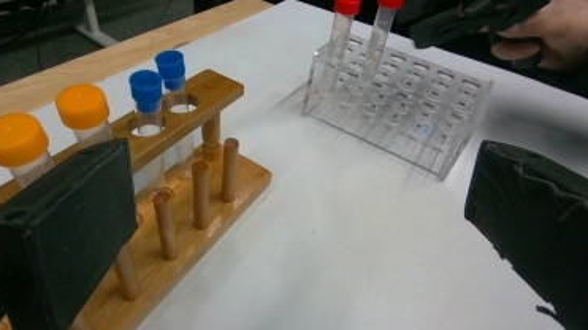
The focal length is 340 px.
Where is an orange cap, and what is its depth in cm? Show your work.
Location: (15, 138)
Endpoints: (3, 117), (26, 164)
Apparent size = sqrt((26 - 3)^2 + (164 - 117)^2) = 52 px
Real size: about 2.1 cm
Depth = focal length * real size / apparent size = 340 * 2.1 / 52 = 13.7 cm
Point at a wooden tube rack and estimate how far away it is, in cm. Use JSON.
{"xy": [113, 311], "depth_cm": 18.8}
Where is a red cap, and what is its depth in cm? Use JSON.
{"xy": [347, 2], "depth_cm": 29.1}
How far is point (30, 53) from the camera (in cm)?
154.1
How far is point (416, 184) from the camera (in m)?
0.311
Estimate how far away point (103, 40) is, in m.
1.623
